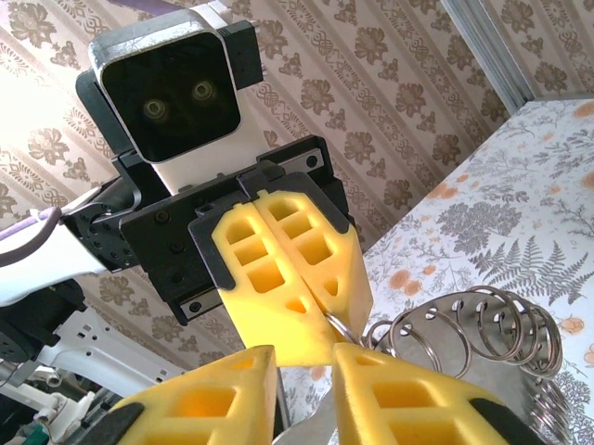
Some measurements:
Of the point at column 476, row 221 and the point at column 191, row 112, the point at column 476, row 221 is lower.
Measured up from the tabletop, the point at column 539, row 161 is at 0 millimeters.
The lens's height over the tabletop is 372 millimeters.
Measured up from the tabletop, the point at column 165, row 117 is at 388 millimeters.
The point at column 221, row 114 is 375 millimeters above the tabletop.
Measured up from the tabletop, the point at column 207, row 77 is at 387 millimeters.
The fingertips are 317 millimeters off the tabletop.
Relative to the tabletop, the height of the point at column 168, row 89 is 393 millimeters.
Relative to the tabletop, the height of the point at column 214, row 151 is 366 millimeters.
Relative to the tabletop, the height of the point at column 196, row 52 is 395 millimeters.
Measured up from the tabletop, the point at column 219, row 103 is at 378 millimeters.
